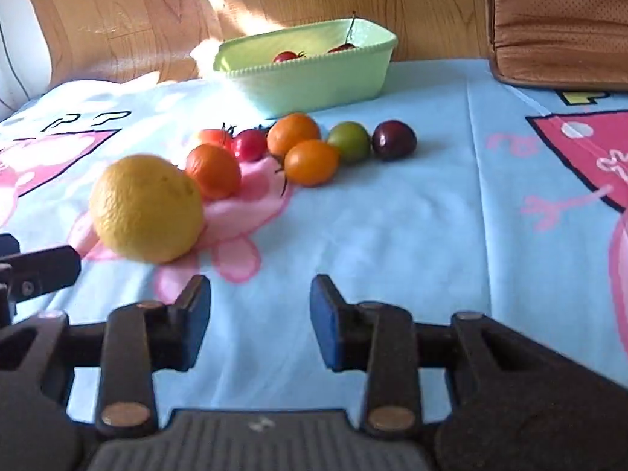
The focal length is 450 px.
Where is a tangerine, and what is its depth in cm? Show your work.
Location: (213, 169)
Edge pixels: (196, 146), (232, 195)
Apparent size = sqrt((232 - 196)^2 + (195 - 146)^2) = 61 px
Physical size: about 4.0 cm
Depth = focal length * physical size / apparent size = 450 * 4.0 / 61 = 29.5 cm
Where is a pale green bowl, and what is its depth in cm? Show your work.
Location: (317, 81)
Edge pixels: (228, 82), (392, 52)
Apparent size = sqrt((392 - 228)^2 + (82 - 52)^2) = 167 px
Physical size: about 14.7 cm
Depth = focal length * physical size / apparent size = 450 * 14.7 / 167 = 39.6 cm
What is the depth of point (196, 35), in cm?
61.8
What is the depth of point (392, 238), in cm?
23.2
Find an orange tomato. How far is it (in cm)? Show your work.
Location: (310, 160)
Edge pixels: (284, 163), (338, 163)
Apparent size = 338 - 284 = 54 px
Physical size: about 3.4 cm
Depth = focal length * physical size / apparent size = 450 * 3.4 / 54 = 28.3 cm
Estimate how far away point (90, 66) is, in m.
0.70
